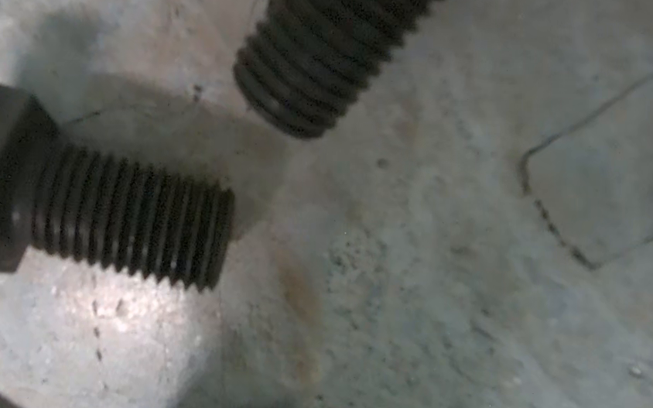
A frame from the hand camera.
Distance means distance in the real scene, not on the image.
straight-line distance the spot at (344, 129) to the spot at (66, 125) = 1.7 in
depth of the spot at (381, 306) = 3.5 in
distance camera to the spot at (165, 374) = 3.7 in
